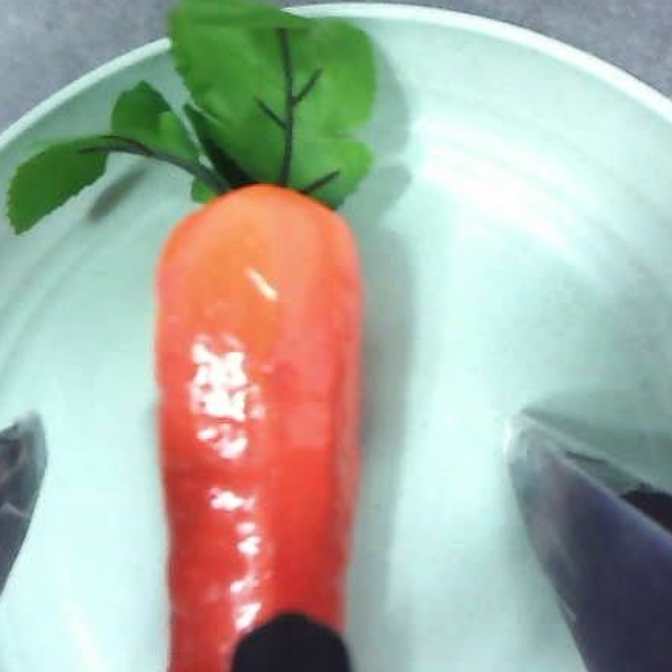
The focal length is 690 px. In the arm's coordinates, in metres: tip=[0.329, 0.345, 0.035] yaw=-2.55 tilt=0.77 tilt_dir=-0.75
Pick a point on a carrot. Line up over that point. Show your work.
Carrot: pixel (258, 396)
Spot straight below the gripper: (279, 435)
Gap right in the picture ≈ 0.002 m
Gap up in the picture ≈ 0.002 m
Picture right, in the arm's axes = (cos(yaw), sin(yaw)) = (cos(-2.55), sin(-2.55)) = (-0.830, -0.558)
Picture up, in the arm's axes = (-sin(yaw), cos(yaw)) = (0.558, -0.830)
Move = gap right × picture right + gap up × picture up = 0.002 × (-0.830, -0.558) + 0.002 × (0.558, -0.830) = (-0.001, -0.003) m
Target = tip + move = (0.329, 0.345) + (-0.001, -0.003) = (0.328, 0.342) m
Length of the move = √((-0.001)² + (-0.003)²) = 0.003 m
Lined up before the move (within 0.02 m)? 0.003 < 0.02, so yes
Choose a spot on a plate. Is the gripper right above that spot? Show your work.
Plate: pixel (546, 210)
Spot straight below the gripper: (279, 435)
Gap right in the picture ≈ 0.055 m
Gap up in the picture ≈ 0.046 m
Picture right, in the arm's axes = (cos(yaw), sin(yaw)) = (cos(-2.55), sin(-2.55)) = (-0.830, -0.558)
Picture up, in the arm's axes = (-sin(yaw), cos(yaw)) = (0.558, -0.830)
Move = gap right × picture right + gap up × picture up = 0.055 × (-0.830, -0.558) + 0.046 × (0.558, -0.830) = (-0.020, -0.069) m
Target = tip + move = (0.329, 0.345) + (-0.020, -0.069) = (0.309, 0.276) m
Length of the move = √((-0.020)² + (-0.069)²) = 0.072 m
Lined up (within 0.02 m)? 0.072 ≥ 0.02, so no
